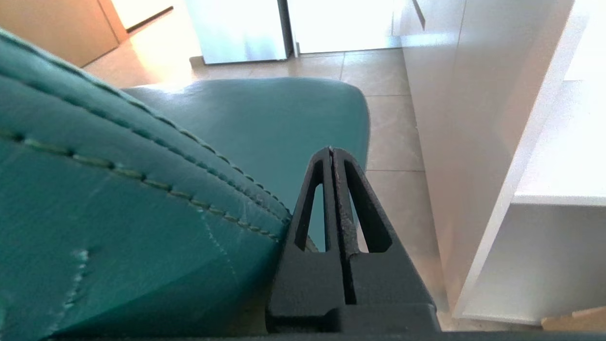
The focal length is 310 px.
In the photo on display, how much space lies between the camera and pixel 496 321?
0.670m

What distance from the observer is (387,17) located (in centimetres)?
176.4

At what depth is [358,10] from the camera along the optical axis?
178.6 cm

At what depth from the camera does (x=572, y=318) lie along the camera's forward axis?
1.884 feet

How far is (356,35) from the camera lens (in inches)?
74.17

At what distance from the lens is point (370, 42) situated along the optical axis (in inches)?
74.28
